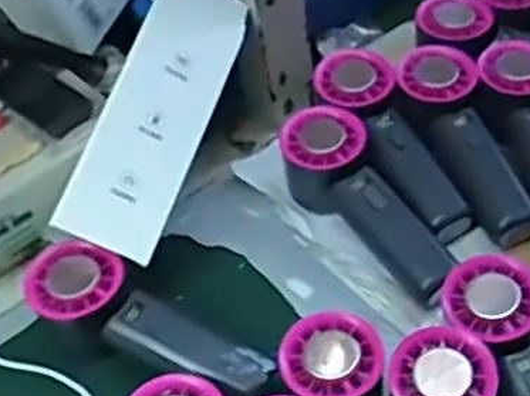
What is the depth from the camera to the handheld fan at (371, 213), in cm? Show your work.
Opposite edges: (296, 112), (423, 303)
Actual size across the view ≈ 15.4 cm
Size in the image = √((423 − 296)² + (303 − 112)²) = 229 px
Focal length ≈ 810 px
Depth = focal length × actual size ÷ size in the image = 810 × 15.4 ÷ 229 = 54.5 cm
